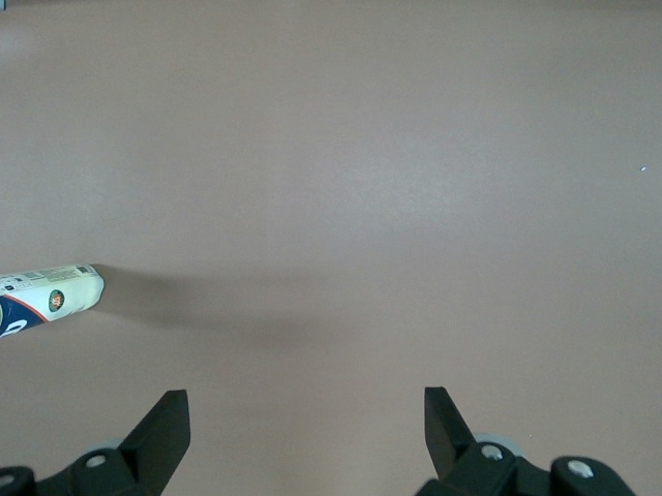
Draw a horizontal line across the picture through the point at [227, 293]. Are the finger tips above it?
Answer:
No.
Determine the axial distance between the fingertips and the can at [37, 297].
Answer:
About 29.8cm.
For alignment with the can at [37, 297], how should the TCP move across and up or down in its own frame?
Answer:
The gripper should go 33.0cm to the left and 3.0cm down.
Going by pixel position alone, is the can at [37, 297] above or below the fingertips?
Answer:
In the photo, the can at [37, 297] is above the fingertips.
